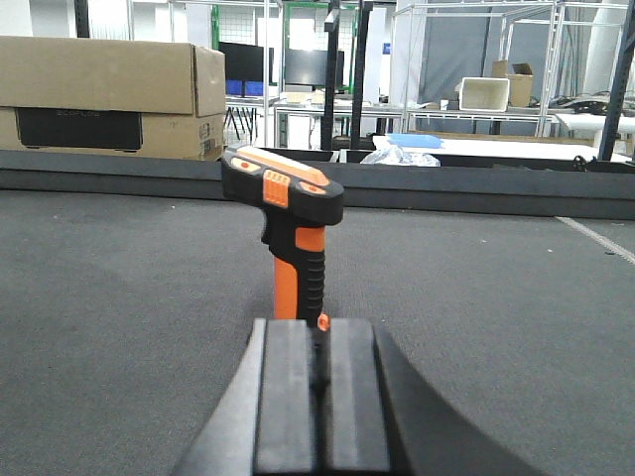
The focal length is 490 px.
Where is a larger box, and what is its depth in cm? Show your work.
Location: (77, 94)
Edges: (108, 154), (114, 41)
Size in the image = √((114 - 108)² + (154 - 41)²) = 113 px
Physical size ≈ 22.0 cm
Depth = focal length · physical size / size in the image = 490 · 22.0 / 113 = 95.4 cm
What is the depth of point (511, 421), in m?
0.37
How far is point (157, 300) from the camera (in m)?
0.55
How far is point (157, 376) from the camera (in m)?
0.41
